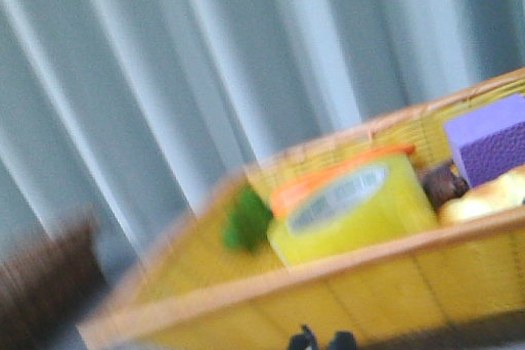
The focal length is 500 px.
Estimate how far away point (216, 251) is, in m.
0.433
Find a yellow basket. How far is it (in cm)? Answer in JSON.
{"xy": [211, 303], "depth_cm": 26.6}
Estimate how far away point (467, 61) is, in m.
0.627
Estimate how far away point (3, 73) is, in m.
0.750
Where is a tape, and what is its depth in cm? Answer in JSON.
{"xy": [375, 204], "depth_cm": 31.4}
